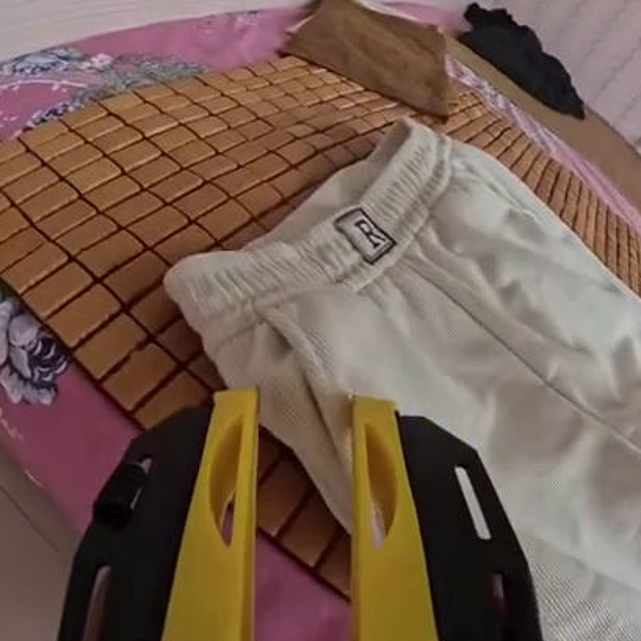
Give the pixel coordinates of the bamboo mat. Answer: column 74, row 220
